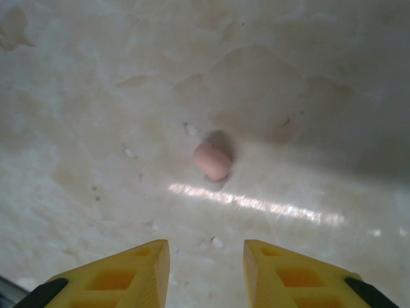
How much distance separates the camera from the loose pink earbud at (213, 161)? [metres]
=> Maybe 0.132 metres.
From the loose pink earbud at (213, 161), how far is the spot at pixel (211, 42)? [metres]
=> The distance is about 0.060 metres.
Distance, the spot at pixel (342, 203) to the spot at pixel (25, 175)? [metres]
=> It's about 0.258 metres.
